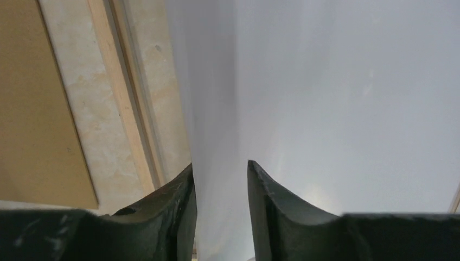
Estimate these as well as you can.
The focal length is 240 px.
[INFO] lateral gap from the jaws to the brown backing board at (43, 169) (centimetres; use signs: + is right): -22.2
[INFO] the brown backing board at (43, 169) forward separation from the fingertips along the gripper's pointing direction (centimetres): 6.7
